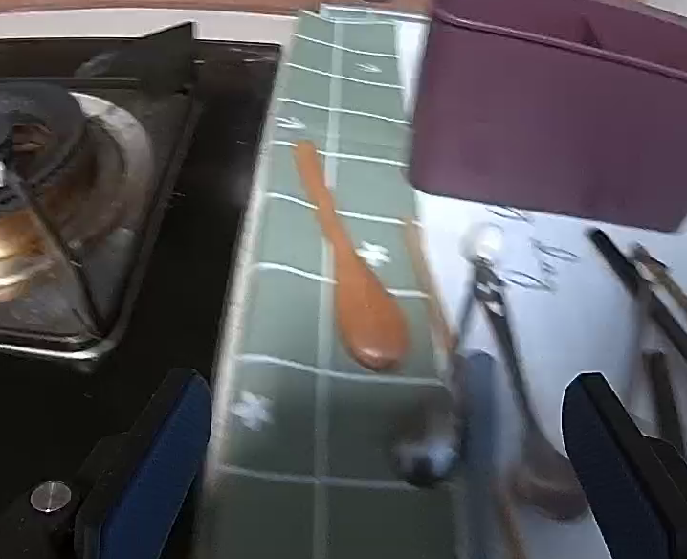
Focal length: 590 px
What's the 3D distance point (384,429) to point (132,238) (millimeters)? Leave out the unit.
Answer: 142
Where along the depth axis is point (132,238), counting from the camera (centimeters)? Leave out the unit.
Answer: 26.3
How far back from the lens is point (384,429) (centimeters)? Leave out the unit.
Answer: 22.2
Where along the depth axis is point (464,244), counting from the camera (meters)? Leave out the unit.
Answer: 0.298
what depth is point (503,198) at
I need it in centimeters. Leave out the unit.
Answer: 31.6
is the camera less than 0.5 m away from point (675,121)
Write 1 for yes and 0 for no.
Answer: 1
